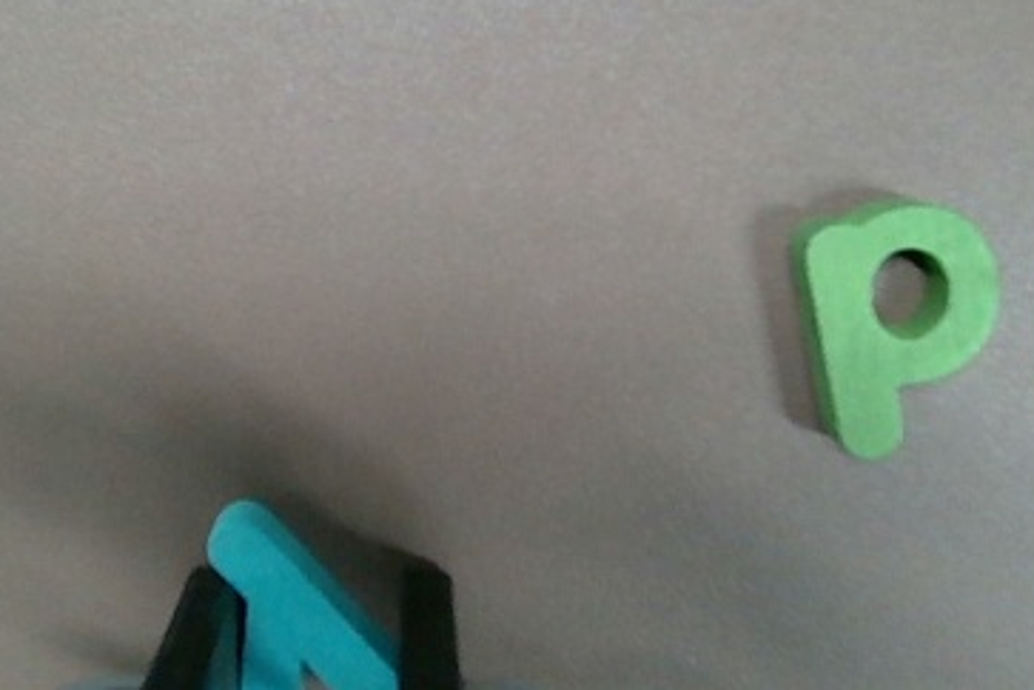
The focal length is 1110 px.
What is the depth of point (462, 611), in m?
0.158
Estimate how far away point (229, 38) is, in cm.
14.8
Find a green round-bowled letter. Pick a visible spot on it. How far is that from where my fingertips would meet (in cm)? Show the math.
Where the fingertips would meet: pixel (324, 642), depth: about 16.4 cm
Green round-bowled letter: pixel (867, 357), depth: about 14.5 cm
Forward = object depth - fingertip depth = 14.5 - 16.4 = -1.9 cm
Right of the fingertips: about 7.3 cm
Down from the fingertips: about -4.4 cm
Straight-line distance = sqrt(forward^2 + right^2 + down^2) = sqrt((-1.9)^2 + 7.3^2 + (-4.4)^2) = 8.7 cm
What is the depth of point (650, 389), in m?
0.154
